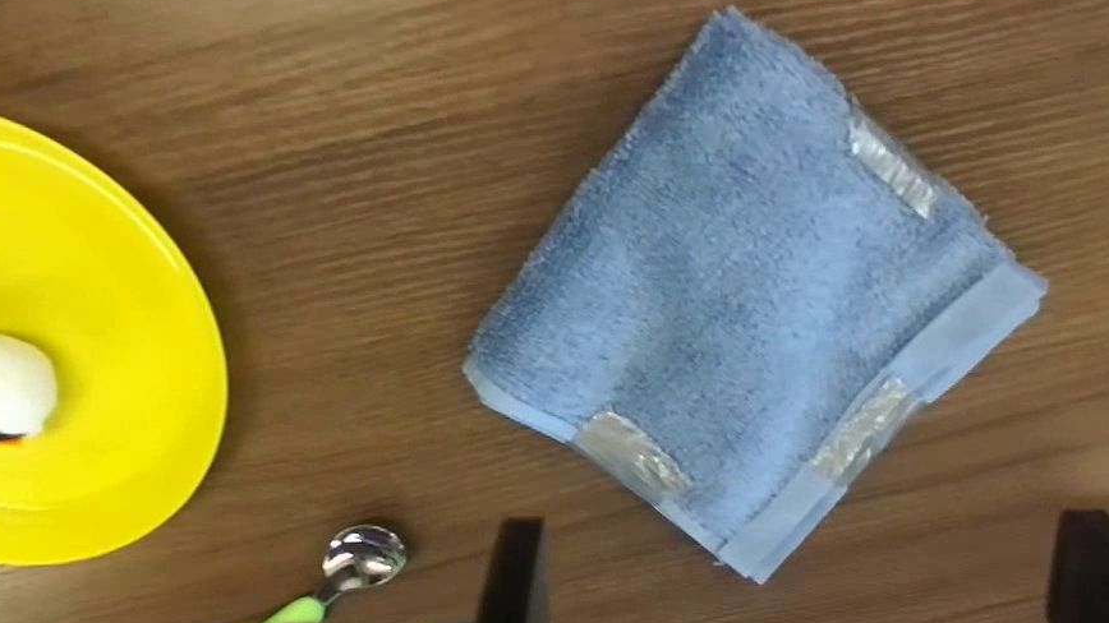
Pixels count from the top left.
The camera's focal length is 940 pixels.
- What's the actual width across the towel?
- About 0.164 m, judging by the image.
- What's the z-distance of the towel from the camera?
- Roughly 0.353 m.
